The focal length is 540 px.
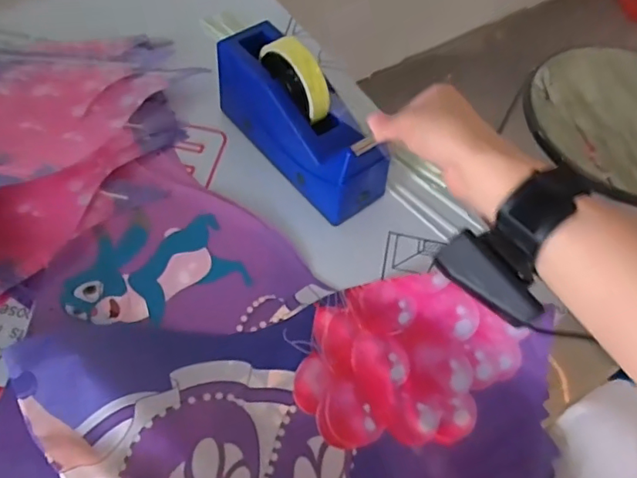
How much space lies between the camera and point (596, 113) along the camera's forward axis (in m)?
0.725

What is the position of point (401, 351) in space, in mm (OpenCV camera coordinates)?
(74, 101, 484)

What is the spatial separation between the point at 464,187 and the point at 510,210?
0.040m

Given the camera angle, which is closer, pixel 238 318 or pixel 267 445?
pixel 267 445

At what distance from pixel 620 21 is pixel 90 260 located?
6.237 ft

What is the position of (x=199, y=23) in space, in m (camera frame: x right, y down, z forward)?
(-0.155, -0.281, 0.709)

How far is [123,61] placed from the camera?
2.023 feet

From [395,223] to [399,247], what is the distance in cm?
2.9

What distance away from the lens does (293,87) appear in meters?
0.517

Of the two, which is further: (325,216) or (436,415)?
(325,216)

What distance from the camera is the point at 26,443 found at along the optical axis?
41.9cm

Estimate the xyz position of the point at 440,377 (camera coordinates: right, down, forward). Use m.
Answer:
(0.105, 0.119, 0.469)

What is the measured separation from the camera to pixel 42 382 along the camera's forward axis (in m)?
0.435

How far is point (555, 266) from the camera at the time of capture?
32.2 cm

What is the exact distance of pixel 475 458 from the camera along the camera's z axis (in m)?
0.527

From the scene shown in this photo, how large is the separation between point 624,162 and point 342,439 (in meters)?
0.524

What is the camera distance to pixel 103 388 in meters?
0.437

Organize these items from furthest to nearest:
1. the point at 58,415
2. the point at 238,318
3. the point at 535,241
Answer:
the point at 238,318, the point at 58,415, the point at 535,241

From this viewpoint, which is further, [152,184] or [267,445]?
[152,184]

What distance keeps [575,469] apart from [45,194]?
0.533 meters

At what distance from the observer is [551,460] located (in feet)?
1.473

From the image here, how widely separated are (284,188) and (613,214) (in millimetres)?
335

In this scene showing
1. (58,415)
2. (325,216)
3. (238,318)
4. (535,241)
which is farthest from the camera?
(325,216)
